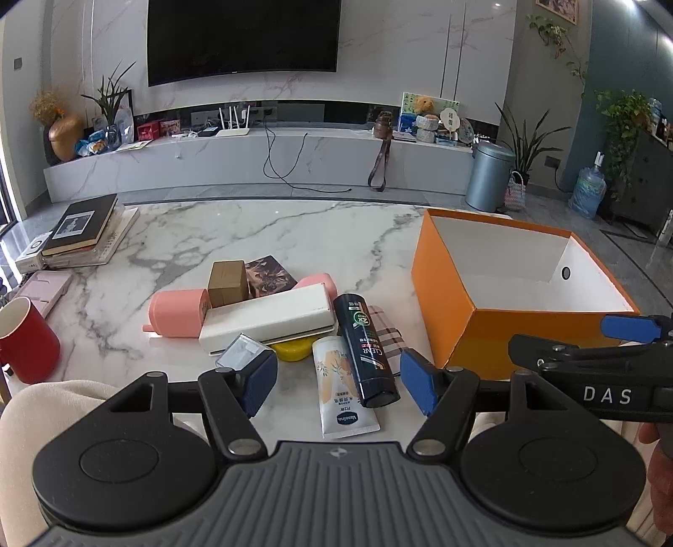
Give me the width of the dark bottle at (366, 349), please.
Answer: Just about 1.4 inches.
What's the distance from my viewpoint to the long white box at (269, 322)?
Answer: 13.1 inches from the camera.
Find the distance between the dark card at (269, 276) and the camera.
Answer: I'd say 17.3 inches.
